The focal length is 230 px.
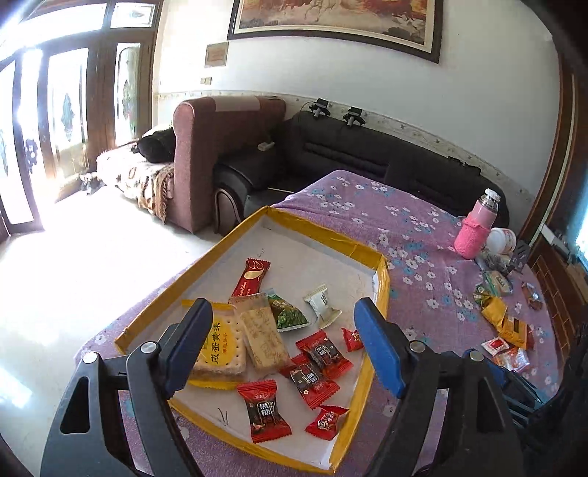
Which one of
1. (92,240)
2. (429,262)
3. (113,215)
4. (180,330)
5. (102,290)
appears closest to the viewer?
(180,330)

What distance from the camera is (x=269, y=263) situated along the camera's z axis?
0.320 meters

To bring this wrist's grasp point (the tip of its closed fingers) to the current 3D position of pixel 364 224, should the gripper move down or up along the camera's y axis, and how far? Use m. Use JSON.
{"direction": "up", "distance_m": 0.068}

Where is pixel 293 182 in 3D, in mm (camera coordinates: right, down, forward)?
(69, -395, 1498)

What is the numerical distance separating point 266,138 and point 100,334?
1720mm

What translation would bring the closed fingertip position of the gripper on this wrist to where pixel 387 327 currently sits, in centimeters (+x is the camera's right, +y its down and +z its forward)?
(4.6, 0.3, -4.4)

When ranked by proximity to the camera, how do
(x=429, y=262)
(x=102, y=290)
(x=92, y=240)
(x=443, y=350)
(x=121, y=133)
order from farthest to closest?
(x=121, y=133) → (x=92, y=240) → (x=102, y=290) → (x=429, y=262) → (x=443, y=350)

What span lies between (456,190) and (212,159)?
164.9cm

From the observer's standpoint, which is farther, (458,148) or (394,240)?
(458,148)

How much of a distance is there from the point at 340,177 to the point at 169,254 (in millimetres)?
1168

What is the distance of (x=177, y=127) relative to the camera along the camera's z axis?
3.561 ft

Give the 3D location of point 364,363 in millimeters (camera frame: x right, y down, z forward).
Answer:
(92, 140, 219)

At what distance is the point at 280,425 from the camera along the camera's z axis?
0.512 feet

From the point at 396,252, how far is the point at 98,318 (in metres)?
1.375

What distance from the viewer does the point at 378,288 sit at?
12.16 inches

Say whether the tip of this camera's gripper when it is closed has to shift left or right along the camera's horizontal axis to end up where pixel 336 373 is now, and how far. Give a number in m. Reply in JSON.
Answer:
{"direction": "right", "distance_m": 0.057}

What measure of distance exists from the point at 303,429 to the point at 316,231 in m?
0.290

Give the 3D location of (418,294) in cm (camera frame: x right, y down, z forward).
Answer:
(23.3, 9.3, 33.3)

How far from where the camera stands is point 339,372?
0.208m

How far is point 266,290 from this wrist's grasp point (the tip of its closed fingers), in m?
0.166

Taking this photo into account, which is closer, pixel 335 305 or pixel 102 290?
pixel 335 305

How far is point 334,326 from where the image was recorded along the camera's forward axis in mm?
267

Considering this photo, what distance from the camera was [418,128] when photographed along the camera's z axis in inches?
51.80

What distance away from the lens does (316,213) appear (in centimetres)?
46.2

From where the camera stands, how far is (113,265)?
1.177m

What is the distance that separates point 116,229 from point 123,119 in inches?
70.43

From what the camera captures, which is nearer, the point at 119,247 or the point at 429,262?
the point at 429,262
